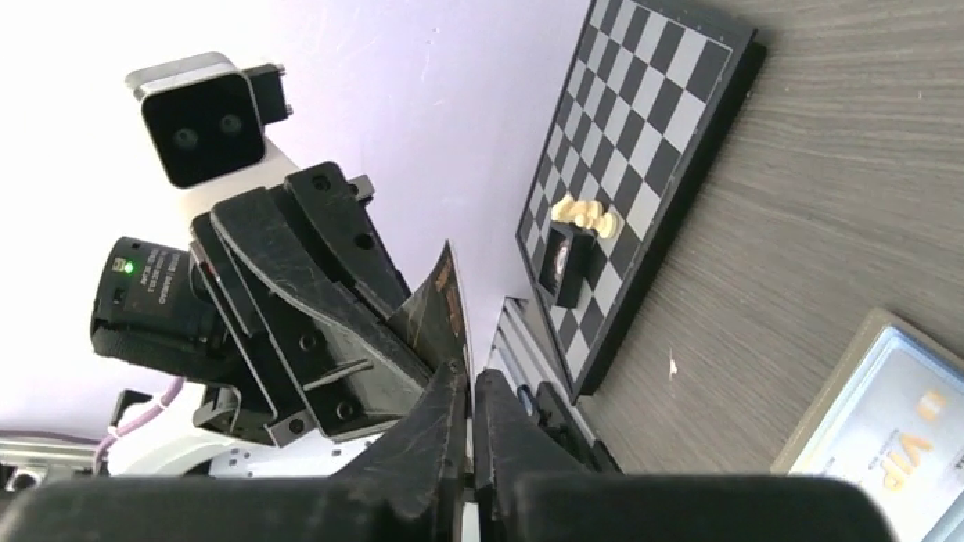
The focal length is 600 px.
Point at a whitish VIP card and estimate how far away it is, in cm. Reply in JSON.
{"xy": [914, 435], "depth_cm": 23.7}
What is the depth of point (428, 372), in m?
0.182
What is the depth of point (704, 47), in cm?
40.9
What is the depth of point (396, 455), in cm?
8.8
